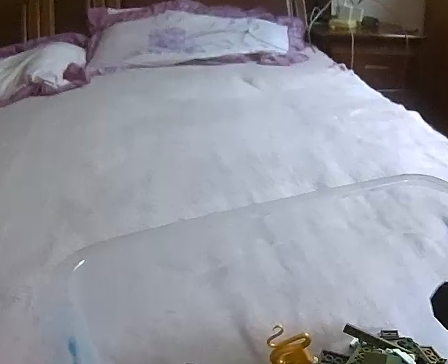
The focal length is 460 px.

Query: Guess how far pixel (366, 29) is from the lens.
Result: 166.8 cm.
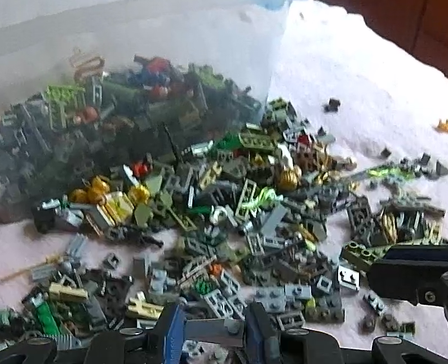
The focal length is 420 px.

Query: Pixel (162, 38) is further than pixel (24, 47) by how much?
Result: 5.8 cm.
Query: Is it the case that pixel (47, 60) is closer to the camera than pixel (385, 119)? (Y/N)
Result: Y.
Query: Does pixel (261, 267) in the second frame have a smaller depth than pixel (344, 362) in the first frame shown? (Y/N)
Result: Y.
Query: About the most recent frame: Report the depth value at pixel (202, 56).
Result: 28.1 cm.
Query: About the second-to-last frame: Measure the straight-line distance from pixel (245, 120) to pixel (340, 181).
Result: 31.0 cm.
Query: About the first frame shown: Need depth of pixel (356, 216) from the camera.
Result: 54.3 cm.
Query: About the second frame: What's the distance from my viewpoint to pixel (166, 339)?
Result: 10.7 cm.
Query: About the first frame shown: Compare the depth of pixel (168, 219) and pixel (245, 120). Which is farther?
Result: Pixel (245, 120).
